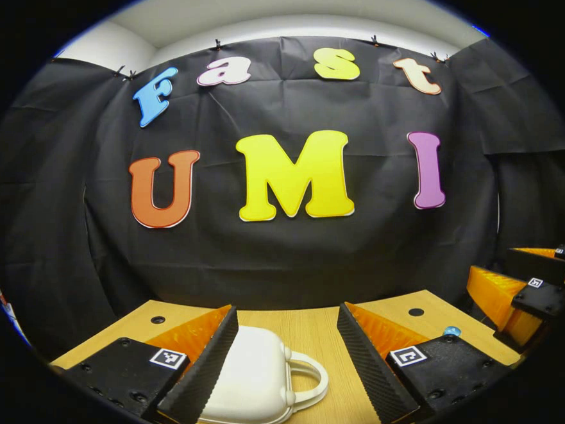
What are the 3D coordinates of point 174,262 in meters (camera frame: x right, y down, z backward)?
(-0.354, 0.182, -0.575)

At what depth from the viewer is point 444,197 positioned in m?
0.527

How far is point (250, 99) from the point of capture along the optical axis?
57.0cm

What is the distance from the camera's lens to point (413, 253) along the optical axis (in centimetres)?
54.4

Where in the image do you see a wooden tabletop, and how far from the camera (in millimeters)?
(305,330), 454 millimeters

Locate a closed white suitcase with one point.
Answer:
(254, 385)

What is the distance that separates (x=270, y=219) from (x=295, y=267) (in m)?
0.171

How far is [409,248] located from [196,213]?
67.2 centimetres

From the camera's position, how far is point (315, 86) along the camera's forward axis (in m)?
0.562

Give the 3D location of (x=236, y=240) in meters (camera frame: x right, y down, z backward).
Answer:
(-0.131, 0.093, -0.565)

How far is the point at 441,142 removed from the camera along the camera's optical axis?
0.528 metres

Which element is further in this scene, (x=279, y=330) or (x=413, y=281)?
(x=413, y=281)

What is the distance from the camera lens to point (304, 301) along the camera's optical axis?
0.568 meters

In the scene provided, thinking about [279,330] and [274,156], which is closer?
[279,330]

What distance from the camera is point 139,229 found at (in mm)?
579

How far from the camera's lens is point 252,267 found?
56.5 cm

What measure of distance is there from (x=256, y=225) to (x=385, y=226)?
375mm

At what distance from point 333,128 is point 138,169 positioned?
0.679 m
